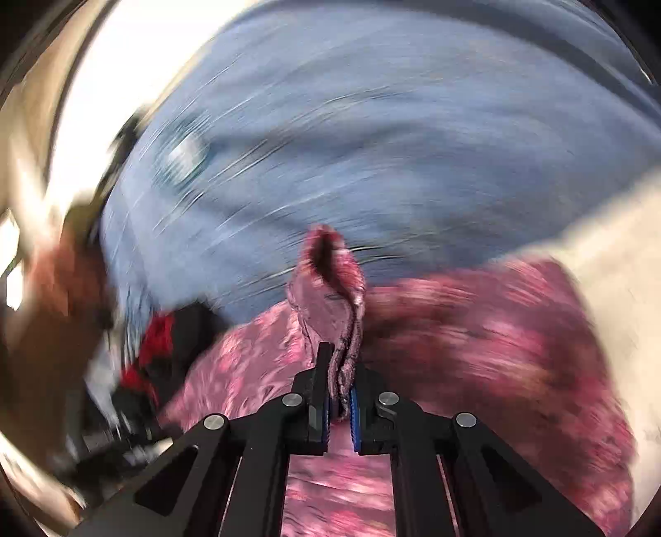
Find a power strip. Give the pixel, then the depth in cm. This image doesn't seem to have a power strip in it.
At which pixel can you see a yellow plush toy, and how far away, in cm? I can't spot any yellow plush toy.
